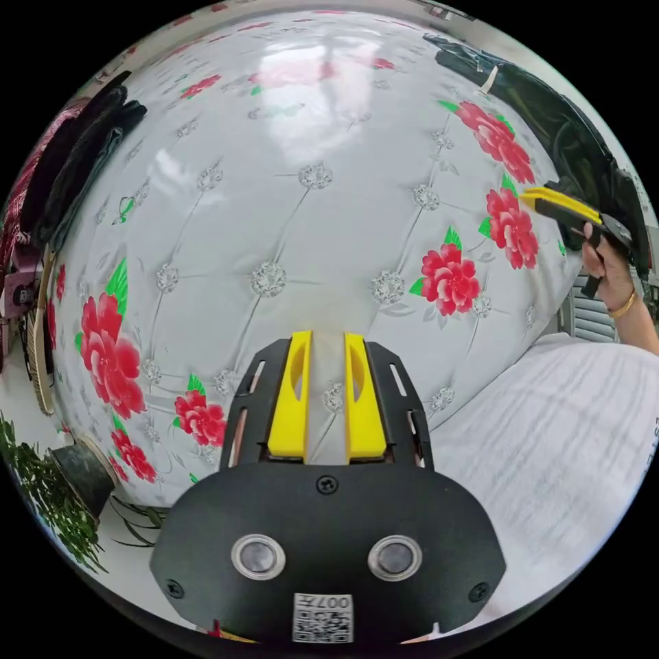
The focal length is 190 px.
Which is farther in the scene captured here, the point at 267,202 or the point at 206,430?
the point at 206,430

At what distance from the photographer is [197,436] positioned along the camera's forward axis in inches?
6.81

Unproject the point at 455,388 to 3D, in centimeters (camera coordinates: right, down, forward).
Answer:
(13.2, 5.8, 17.7)

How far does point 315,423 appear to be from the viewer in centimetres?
17.3

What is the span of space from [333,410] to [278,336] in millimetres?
84

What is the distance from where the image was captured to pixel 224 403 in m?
0.17

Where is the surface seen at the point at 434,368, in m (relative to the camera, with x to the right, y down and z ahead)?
(0.100, 0.034, 0.173)

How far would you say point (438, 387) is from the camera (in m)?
0.17

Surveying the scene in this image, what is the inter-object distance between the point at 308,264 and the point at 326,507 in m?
0.16

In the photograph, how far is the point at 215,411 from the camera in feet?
0.56

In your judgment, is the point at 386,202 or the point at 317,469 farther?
the point at 386,202

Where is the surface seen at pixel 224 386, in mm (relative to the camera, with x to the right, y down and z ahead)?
(-104, 51, 167)

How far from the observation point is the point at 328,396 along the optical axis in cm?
17.1

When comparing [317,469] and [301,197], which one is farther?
[301,197]

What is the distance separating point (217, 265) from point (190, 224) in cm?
5.6

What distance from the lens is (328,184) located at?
143 millimetres

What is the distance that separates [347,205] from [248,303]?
121mm

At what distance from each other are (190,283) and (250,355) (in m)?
0.09

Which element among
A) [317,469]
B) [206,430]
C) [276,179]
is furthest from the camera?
[206,430]

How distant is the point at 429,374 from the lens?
173 mm

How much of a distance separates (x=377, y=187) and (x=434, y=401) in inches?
8.60

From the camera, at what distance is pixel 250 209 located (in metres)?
0.14

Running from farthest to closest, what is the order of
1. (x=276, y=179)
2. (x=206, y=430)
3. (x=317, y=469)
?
(x=206, y=430)
(x=276, y=179)
(x=317, y=469)
